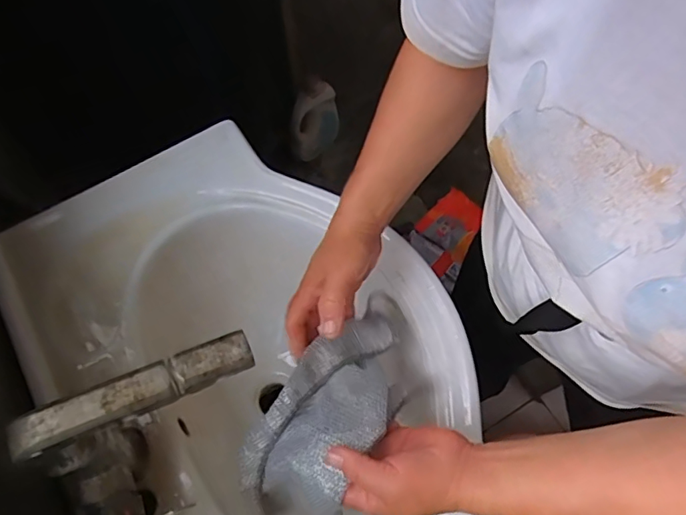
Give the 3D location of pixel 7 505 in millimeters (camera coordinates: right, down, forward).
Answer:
(-256, 190, 381)

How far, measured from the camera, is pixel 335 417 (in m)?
0.420

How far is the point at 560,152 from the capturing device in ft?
0.893

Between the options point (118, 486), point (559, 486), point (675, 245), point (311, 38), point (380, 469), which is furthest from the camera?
point (311, 38)

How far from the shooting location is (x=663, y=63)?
0.216 m

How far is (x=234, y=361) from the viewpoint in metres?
0.354

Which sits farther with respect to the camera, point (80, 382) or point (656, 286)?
point (80, 382)

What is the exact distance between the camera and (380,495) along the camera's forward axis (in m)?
0.367

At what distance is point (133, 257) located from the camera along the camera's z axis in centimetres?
57.5

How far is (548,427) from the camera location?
1.095 m

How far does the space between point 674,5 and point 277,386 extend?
57.4 cm

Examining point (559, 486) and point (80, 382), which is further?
point (80, 382)

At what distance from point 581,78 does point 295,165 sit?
1.293m

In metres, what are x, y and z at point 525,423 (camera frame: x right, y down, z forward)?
(0.407, 0.371, 1.121)

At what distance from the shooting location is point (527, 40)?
27.3cm

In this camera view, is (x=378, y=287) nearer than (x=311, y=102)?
Yes

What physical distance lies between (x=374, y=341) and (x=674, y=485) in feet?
0.919

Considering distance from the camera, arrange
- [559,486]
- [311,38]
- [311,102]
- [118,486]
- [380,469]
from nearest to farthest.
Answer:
[559,486] < [380,469] < [118,486] < [311,102] < [311,38]

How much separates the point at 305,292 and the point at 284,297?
0.209 metres

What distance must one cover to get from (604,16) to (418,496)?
314mm

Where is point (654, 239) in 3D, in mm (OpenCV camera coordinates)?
(158, -9, 257)

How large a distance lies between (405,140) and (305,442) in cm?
26.7

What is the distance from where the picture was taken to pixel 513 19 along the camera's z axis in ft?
0.891
